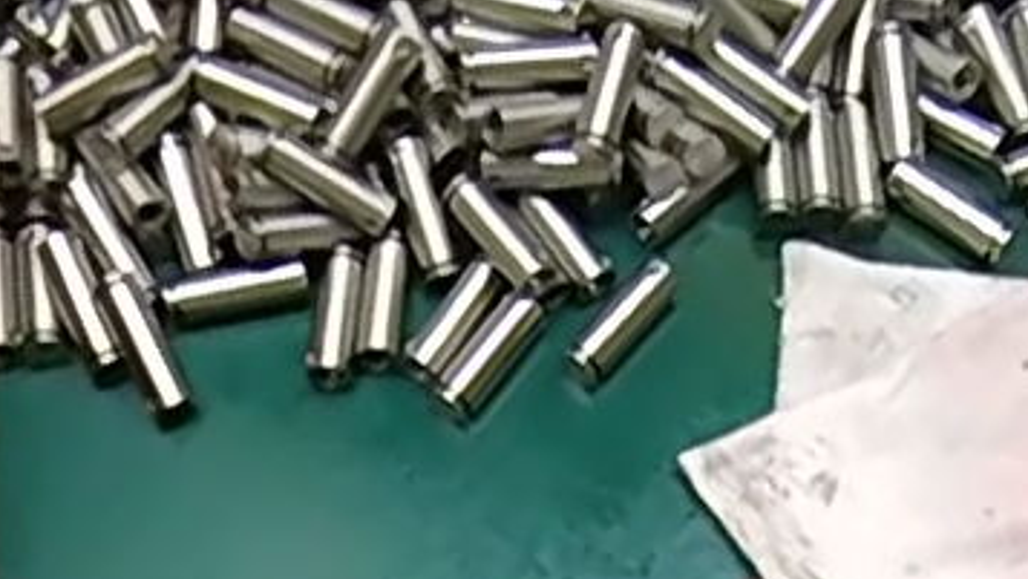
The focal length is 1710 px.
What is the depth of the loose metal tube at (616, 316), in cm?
29.3
